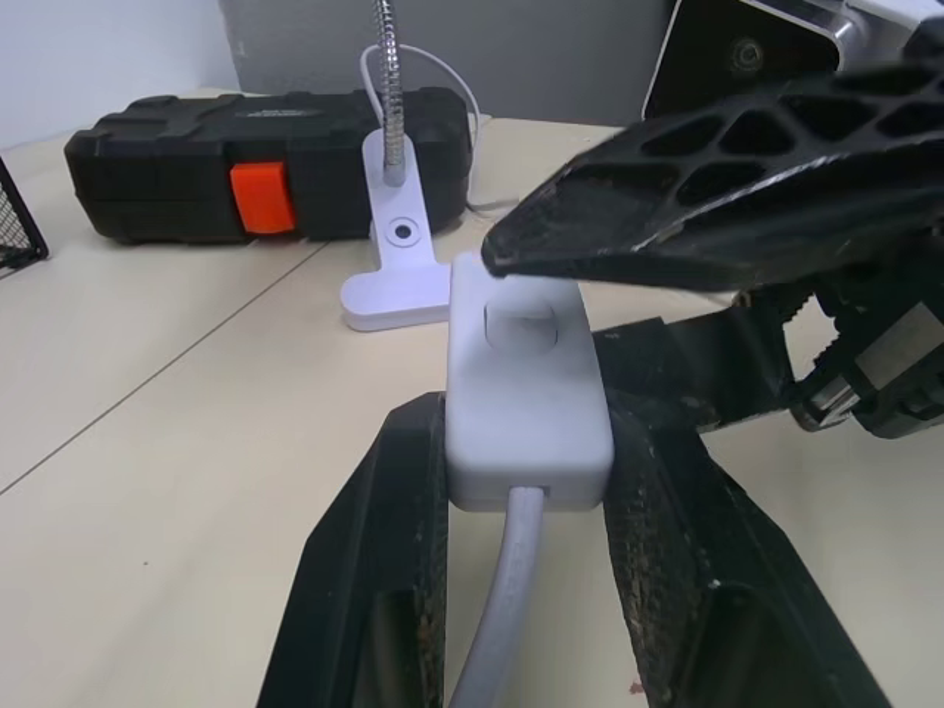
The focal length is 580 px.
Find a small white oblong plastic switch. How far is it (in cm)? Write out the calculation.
Position in the image: (519, 378)
Endpoints: (449, 480), (608, 480)
Size in pixels = 608 - 449 = 159 px
True size: about 2.2 cm
Depth = focal length * true size / size in pixels = 580 * 2.2 / 159 = 8.0 cm
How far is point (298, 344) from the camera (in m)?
0.288
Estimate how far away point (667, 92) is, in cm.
13.9
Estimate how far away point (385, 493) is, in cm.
7.0
